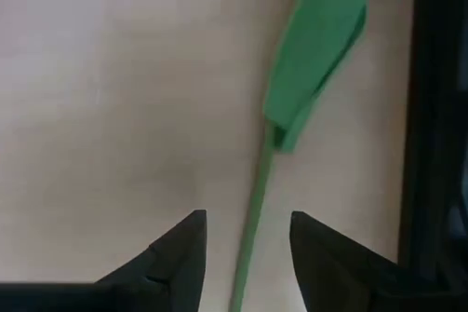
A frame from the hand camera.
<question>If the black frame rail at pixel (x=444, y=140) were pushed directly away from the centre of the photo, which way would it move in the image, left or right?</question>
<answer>right</answer>
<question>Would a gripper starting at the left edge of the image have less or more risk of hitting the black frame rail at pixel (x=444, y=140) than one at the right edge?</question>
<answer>less</answer>
